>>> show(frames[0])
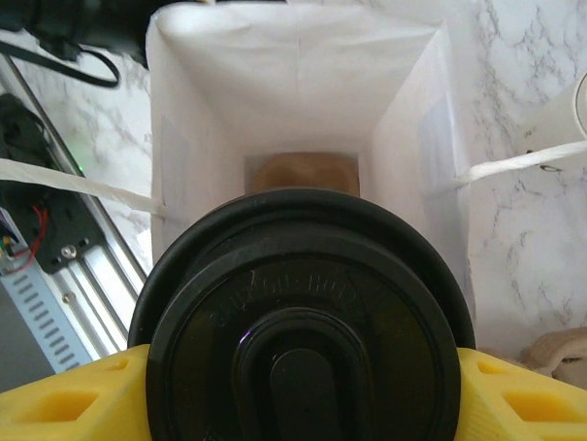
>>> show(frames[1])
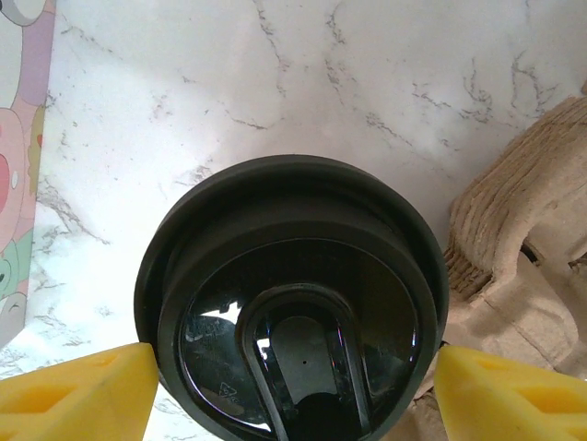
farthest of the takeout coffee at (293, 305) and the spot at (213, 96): The spot at (213, 96).
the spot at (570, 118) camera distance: 0.13 m.
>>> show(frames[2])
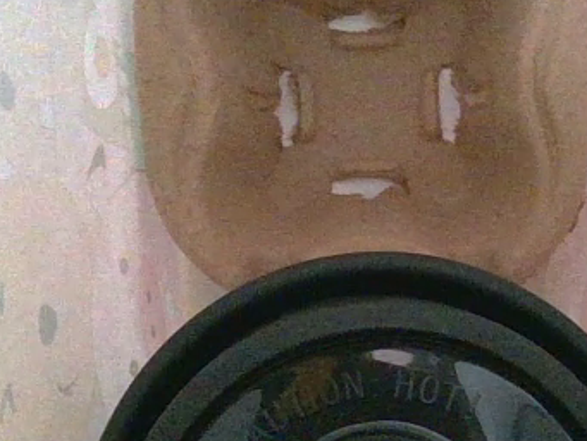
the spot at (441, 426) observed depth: 0.08 m.
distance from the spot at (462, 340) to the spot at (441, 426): 0.01 m.
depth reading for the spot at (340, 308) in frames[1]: 0.09 m.
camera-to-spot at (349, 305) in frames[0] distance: 0.08 m.
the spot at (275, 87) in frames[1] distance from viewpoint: 0.19 m.
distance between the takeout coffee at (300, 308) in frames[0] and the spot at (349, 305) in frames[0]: 0.01 m.
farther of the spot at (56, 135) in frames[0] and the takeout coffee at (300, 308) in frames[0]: The spot at (56, 135) in frames[0].
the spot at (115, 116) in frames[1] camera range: 0.19 m.
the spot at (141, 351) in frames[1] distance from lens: 0.09 m.
